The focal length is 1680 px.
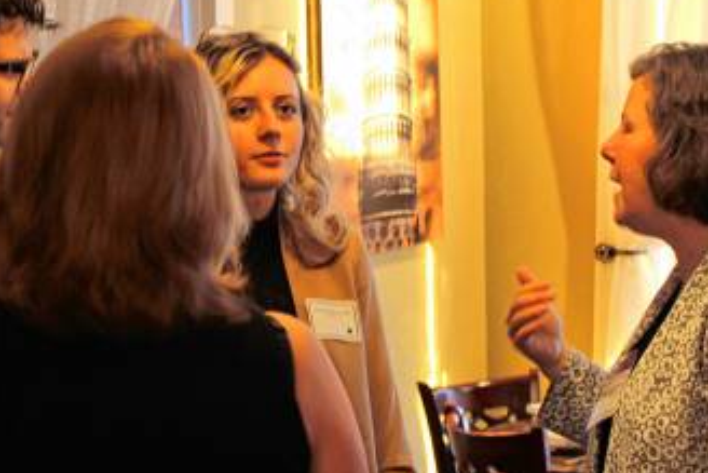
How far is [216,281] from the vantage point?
5.52 ft

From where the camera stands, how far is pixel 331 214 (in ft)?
9.01

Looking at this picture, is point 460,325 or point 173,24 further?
point 460,325

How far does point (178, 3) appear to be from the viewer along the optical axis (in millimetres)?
4906

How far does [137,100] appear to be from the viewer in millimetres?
1611

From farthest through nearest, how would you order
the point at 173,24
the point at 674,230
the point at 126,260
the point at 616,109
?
the point at 616,109 > the point at 173,24 > the point at 674,230 > the point at 126,260

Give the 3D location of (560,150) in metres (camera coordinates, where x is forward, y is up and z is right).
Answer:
(6.04, 0.31, 0.74)

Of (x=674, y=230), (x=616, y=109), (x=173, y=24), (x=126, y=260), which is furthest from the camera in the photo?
(x=616, y=109)

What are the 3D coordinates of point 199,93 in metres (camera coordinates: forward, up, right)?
(1.65, 0.14, -0.15)

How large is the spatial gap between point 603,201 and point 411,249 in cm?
68

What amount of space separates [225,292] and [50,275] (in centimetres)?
19

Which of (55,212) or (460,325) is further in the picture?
(460,325)

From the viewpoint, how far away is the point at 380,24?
5481 millimetres

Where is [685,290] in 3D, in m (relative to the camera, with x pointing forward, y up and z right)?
(2.56, -0.08, 0.50)

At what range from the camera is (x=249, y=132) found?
265 centimetres

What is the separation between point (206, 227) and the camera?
1.65 metres

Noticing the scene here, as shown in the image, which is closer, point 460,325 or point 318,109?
point 318,109

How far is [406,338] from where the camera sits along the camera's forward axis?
574cm

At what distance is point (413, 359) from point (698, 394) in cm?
338

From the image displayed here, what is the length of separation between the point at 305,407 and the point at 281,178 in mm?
1034

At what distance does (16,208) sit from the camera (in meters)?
1.62

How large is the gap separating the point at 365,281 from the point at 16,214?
1169 millimetres

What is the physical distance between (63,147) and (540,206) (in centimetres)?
456
